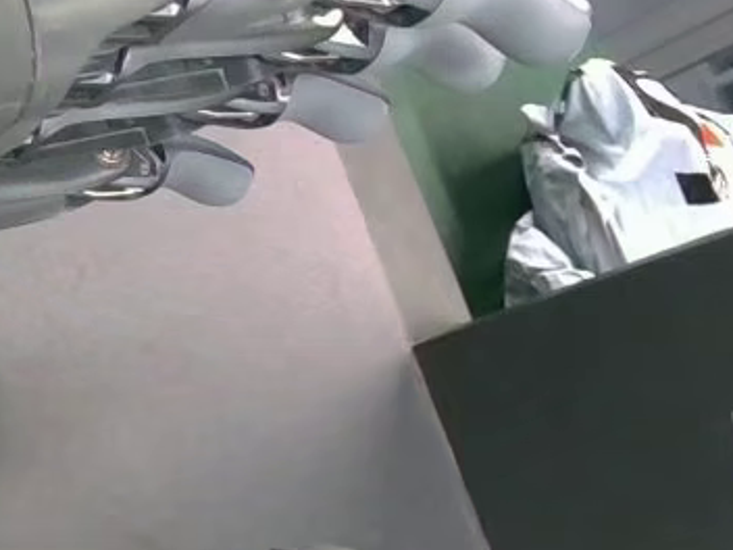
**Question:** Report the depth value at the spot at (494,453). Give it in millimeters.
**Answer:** 310 millimeters

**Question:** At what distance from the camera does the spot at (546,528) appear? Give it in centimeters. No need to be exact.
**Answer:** 30 centimeters

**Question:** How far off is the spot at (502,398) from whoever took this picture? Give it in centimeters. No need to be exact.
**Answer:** 31 centimeters

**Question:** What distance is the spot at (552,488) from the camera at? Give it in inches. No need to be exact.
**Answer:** 12 inches

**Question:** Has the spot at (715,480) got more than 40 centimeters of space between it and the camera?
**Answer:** nope

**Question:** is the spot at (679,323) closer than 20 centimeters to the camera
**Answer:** nope

